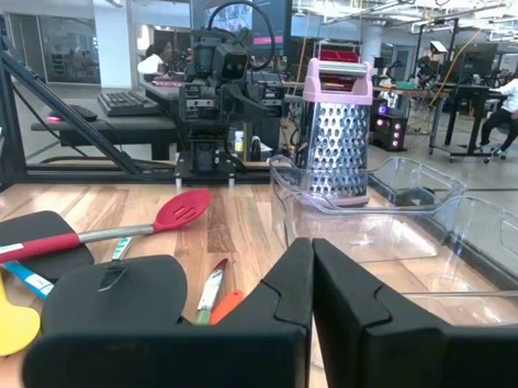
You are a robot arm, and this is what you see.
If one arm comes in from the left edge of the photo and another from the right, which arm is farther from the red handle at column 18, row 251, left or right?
Right
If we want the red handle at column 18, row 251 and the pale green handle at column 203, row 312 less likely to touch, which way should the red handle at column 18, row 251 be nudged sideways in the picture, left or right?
Left
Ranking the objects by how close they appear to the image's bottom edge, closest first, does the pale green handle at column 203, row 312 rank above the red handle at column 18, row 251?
Yes
